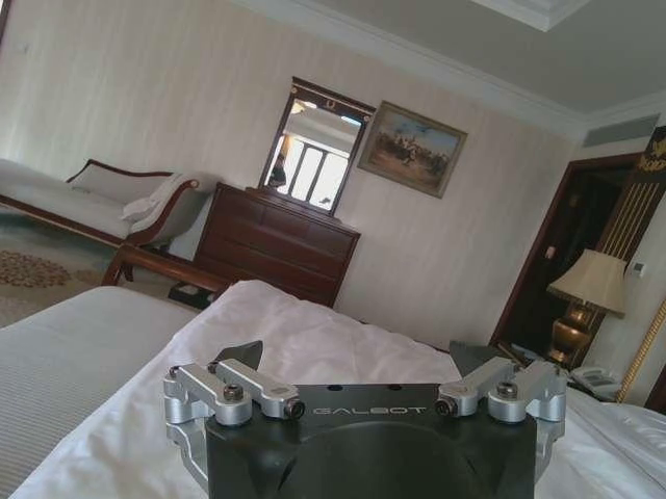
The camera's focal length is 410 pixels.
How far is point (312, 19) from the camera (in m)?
3.331
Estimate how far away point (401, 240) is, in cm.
363.2
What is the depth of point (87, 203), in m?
2.931
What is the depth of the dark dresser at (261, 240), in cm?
311.7
